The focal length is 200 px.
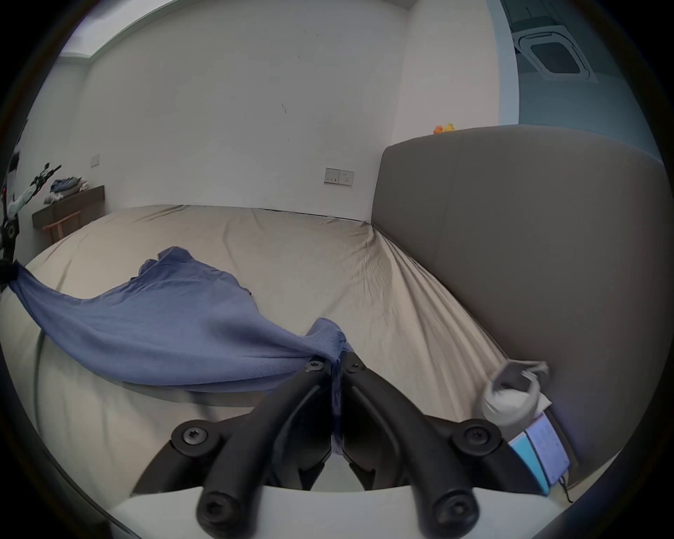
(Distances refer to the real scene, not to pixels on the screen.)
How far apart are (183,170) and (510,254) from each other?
161.3 centimetres

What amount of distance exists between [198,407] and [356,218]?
124.9 centimetres

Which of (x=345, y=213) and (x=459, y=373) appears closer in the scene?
(x=459, y=373)

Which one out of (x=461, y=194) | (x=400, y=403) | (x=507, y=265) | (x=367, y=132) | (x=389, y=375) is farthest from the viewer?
(x=367, y=132)

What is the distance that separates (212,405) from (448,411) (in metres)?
0.32

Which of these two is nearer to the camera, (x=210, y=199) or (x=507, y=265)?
(x=507, y=265)

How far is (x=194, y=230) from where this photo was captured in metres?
0.67

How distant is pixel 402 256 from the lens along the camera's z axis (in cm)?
73.9

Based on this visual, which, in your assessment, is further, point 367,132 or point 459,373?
point 367,132

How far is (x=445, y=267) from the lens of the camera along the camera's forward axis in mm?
531

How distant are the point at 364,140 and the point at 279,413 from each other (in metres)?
1.31

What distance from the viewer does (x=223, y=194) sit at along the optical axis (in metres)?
1.07

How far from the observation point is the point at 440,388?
0.24m

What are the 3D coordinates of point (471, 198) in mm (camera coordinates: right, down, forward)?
(349, -185, 422)

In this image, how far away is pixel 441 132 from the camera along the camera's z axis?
0.54 m

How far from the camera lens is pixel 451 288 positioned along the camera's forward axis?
504 mm

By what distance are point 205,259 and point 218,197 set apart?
817 millimetres

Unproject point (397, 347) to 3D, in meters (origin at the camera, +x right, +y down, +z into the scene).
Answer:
(0.106, 0.136, 0.321)

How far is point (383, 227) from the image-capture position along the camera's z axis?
102.1 centimetres

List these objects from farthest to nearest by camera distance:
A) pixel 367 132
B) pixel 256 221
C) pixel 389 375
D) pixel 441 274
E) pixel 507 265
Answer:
1. pixel 367 132
2. pixel 256 221
3. pixel 441 274
4. pixel 507 265
5. pixel 389 375

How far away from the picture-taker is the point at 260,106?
85.5cm

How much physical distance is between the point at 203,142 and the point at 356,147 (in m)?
0.97

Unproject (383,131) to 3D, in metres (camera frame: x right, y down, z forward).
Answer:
(0.288, -0.859, 1.023)
